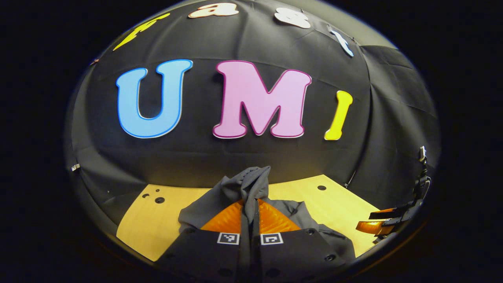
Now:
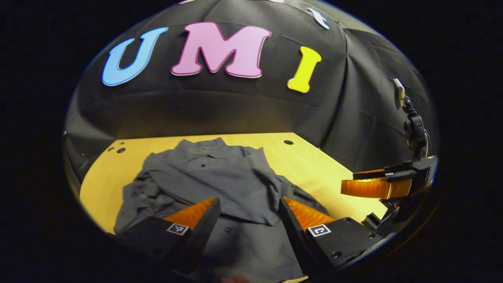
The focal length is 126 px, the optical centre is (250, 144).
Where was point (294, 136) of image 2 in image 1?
[325, 178]
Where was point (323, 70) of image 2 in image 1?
[353, 110]
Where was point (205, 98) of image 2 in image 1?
[250, 158]
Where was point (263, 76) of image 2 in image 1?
[305, 133]
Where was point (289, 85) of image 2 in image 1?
[325, 137]
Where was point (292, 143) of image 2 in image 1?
[325, 188]
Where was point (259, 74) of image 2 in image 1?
[302, 133]
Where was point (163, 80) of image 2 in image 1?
[203, 139]
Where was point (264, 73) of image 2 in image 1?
[305, 130]
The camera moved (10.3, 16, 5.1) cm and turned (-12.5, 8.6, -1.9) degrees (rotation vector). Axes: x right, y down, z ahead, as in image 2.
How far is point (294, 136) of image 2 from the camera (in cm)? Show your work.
Same point in image 1: (325, 178)
Lens distortion: too large to triangulate
Estimated depth ≈ 70.8 cm
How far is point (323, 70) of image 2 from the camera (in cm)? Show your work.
Same point in image 1: (353, 110)
Lens distortion: too large to triangulate
Estimated depth ≈ 50.3 cm
